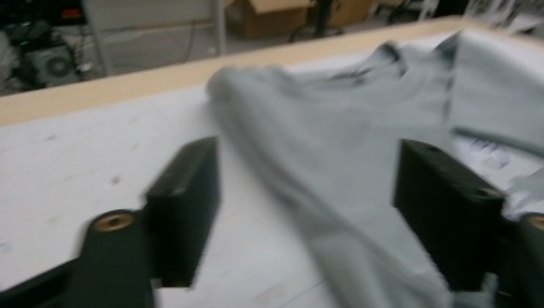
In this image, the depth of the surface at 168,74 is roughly 33.9 cm.
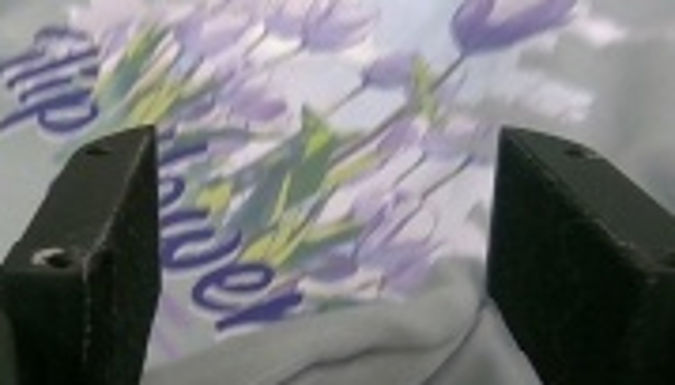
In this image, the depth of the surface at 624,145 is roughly 19.4 cm.
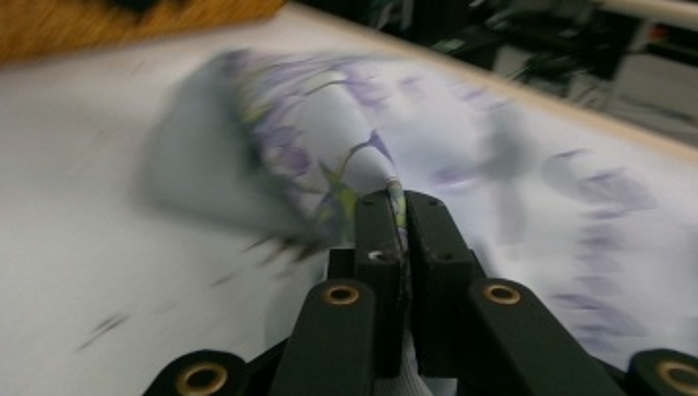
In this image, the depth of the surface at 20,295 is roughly 16.8 cm.
